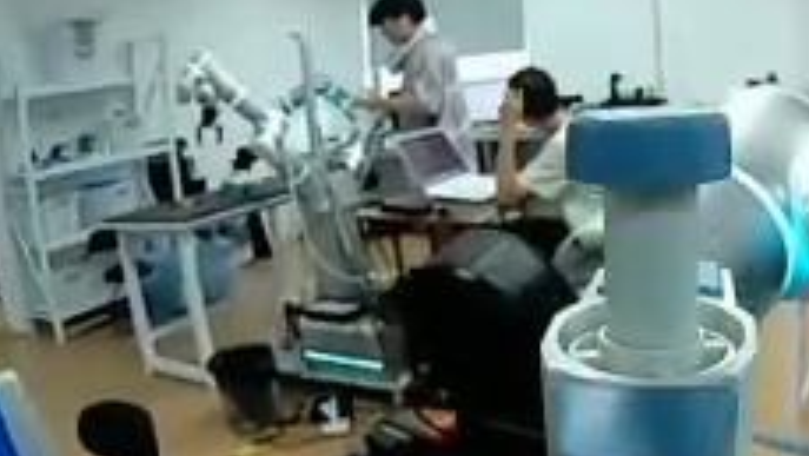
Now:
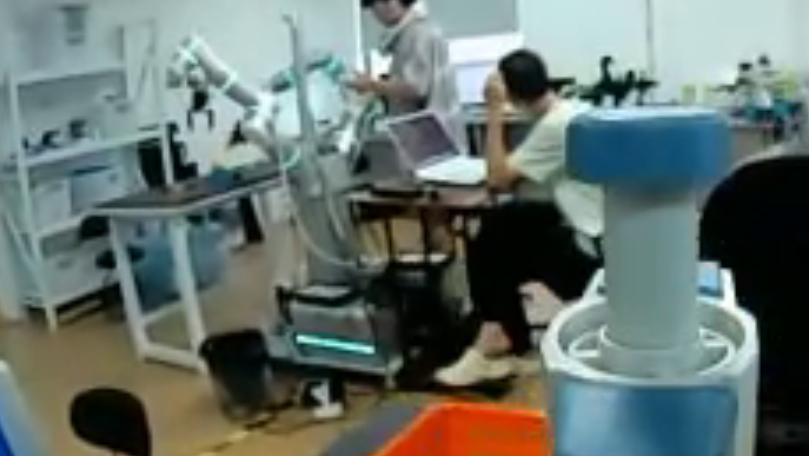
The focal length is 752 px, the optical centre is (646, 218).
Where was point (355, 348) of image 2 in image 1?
[362, 364]
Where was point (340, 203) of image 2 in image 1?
[349, 219]
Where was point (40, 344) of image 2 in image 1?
[48, 357]
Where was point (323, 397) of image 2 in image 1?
[331, 413]
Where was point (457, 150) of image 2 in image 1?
[466, 166]
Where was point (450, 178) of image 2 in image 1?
[459, 195]
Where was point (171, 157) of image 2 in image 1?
[180, 172]
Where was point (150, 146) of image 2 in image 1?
[159, 161]
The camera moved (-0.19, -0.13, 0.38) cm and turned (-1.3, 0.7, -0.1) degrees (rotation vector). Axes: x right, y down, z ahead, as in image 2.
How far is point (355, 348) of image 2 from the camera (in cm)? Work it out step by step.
Same point in image 1: (362, 364)
Lens distortion: too large to triangulate
Estimated depth ~ 262.6 cm
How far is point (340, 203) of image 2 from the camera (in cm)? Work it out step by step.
Same point in image 1: (349, 219)
Lens distortion: too large to triangulate
Estimated depth ~ 292.5 cm
